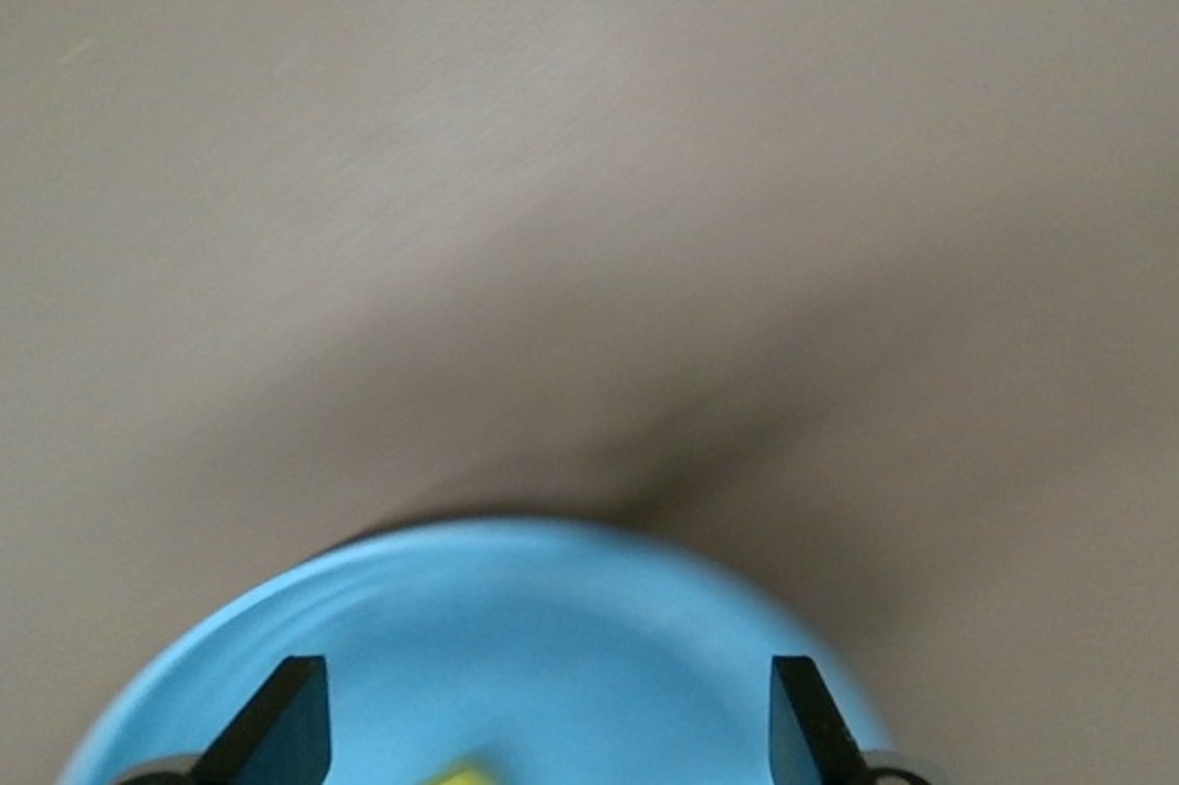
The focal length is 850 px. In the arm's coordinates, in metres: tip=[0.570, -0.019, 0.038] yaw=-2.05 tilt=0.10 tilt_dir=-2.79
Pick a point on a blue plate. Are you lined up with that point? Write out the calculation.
Blue plate: at (580, 657)
Spot straight below the gripper: (548, 598)
Gap right in the image ≈ 0.007 m
Gap up in the image ≈ -0.016 m
Image right, in the arm's axes = (cos(yaw), sin(yaw)) = (cos(-2.05), sin(-2.05)) = (-0.461, -0.887)
Image up, in the arm's axes = (-sin(yaw), cos(yaw)) = (0.887, -0.461)
Move = gap right × image right + gap up × image up = 0.007 × (-0.461, -0.887) + (-0.016) × (0.887, -0.461) = (-0.017, 0.001) m
Goal = tip + move = (0.570, -0.019) + (-0.017, 0.001) = (0.553, -0.018) m
Distance to move = √((-0.017)² + 0.001²) = 0.017 m
Lined up (within 0.02 m)? 0.017 < 0.02, so yes
